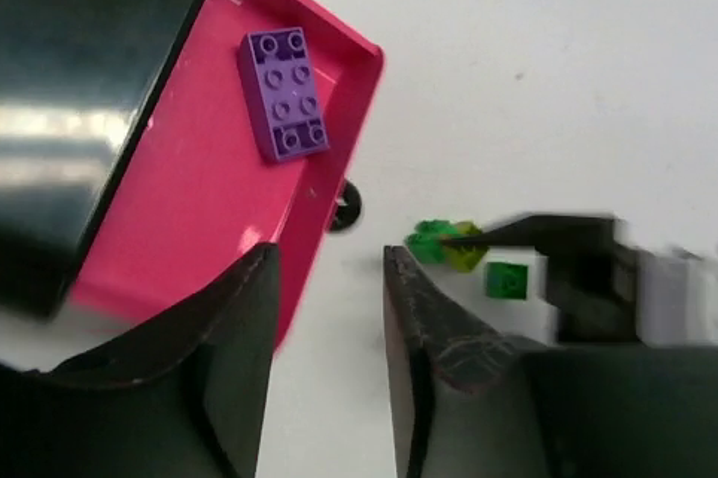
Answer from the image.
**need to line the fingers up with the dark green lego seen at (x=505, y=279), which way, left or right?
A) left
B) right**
B

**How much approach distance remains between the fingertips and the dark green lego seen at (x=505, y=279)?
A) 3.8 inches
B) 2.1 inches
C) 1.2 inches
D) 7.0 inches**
D

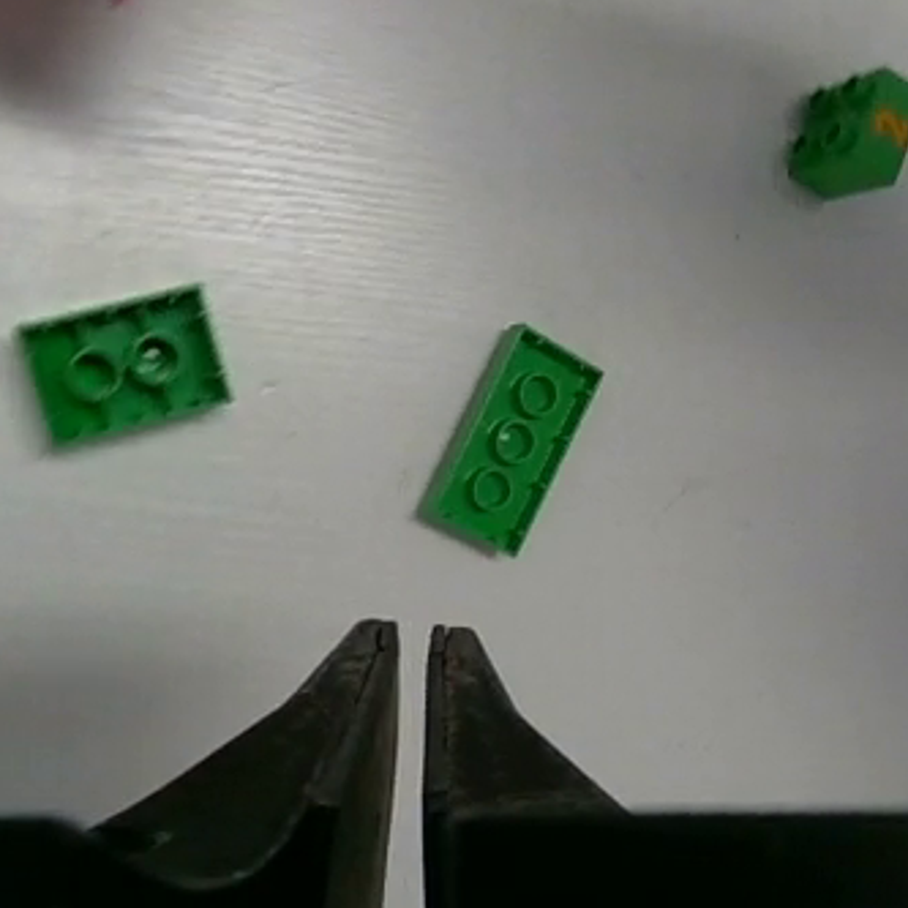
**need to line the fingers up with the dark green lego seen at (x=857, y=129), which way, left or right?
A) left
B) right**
B

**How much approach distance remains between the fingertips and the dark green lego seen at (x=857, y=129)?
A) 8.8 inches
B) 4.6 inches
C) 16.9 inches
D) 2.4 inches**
A

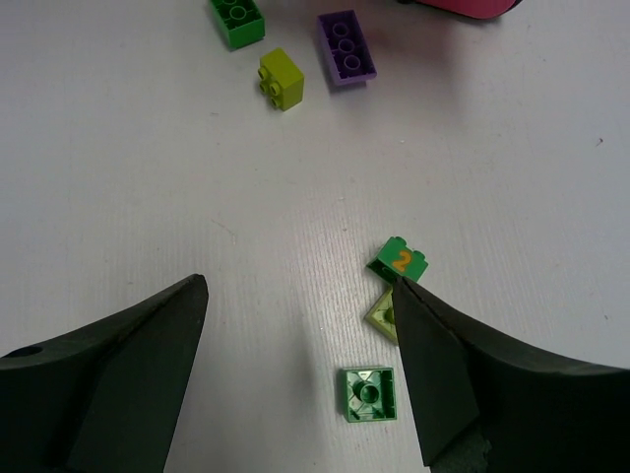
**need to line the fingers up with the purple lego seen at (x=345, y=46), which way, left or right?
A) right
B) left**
A

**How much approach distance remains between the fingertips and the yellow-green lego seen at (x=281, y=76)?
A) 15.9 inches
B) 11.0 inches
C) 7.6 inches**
C

